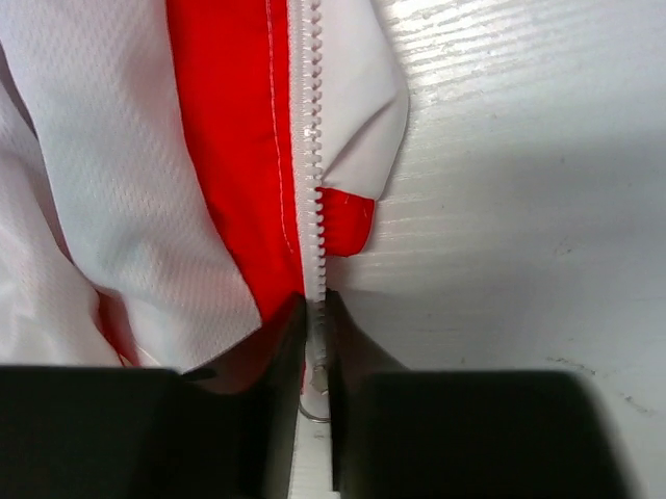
- Not the pixel distance, the real one: how far is pixel <329, 70> from pixel <132, 54>, in mm? Just the number.
= 53
- Checking: how far is pixel <333, 25> from my camera right now, in mm? Just the number.
= 113
- Taking depth into account, what's the distance between pixel <520, 295> and pixel <309, 110>, in mm? Just the number.
= 88
- I need to know which is nearer the camera, pixel <648, 93> or pixel <304, 445>.
= pixel <648, 93>
- Determine whether pixel <329, 70> is positioned at a distance of less than 150 millimeters from the camera. Write 1 for yes and 0 for no.
= 1
- Say the depth of pixel <132, 54>. [mm] Just the number.
= 108
- Give me the depth of pixel <309, 110>. [mm] Just the number.
= 118
- From pixel <648, 93>, how far is pixel <333, 25>, in mm? Just the number.
= 86
